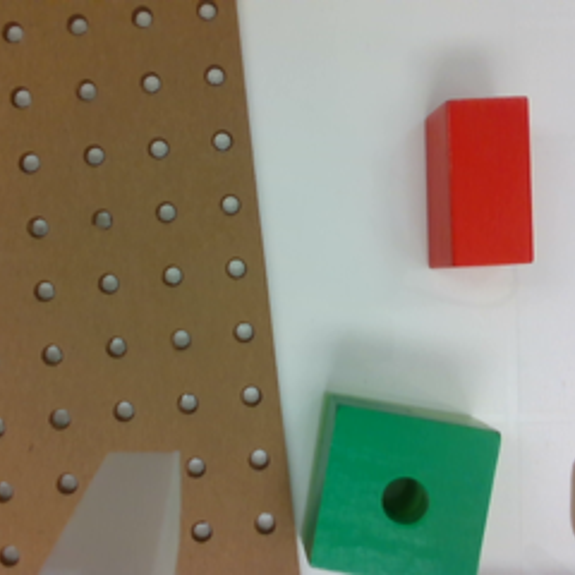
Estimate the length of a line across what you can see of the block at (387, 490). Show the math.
Actual size ≈ 6.0 cm
Edge pixels: (313, 479), (488, 507)
Apparent size = √((488 − 313)² + (507 − 479)²) = 177 px
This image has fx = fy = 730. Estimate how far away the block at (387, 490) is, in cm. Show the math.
Depth = focal length × actual size ÷ apparent size = 730 × 6.0 ÷ 177 = 24.7 cm
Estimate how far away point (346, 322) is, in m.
0.284
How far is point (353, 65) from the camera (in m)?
0.283
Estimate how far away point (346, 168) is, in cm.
28.3
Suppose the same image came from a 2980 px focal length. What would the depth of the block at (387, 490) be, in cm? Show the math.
Depth = focal length × actual size ÷ apparent size = 2980 × 6.0 ÷ 177 = 101.0 cm
